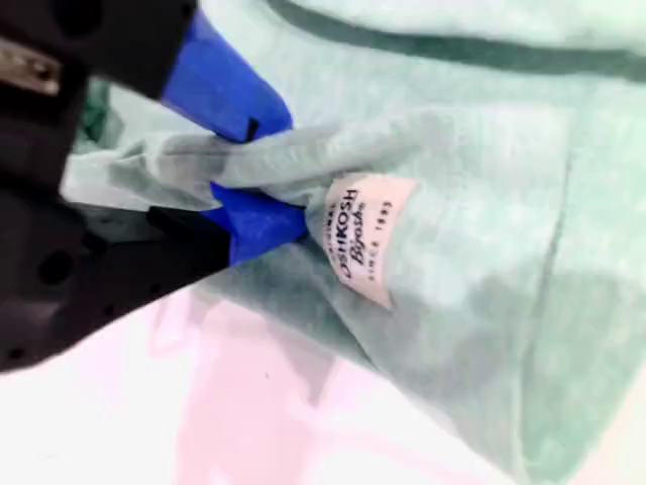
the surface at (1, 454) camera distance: 22.6 cm
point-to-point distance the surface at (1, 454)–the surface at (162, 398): 13.4 cm
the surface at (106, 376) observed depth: 18.6 cm
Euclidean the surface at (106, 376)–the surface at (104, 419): 1.9 cm
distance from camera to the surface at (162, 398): 16.6 cm
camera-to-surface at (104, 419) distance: 18.3 cm
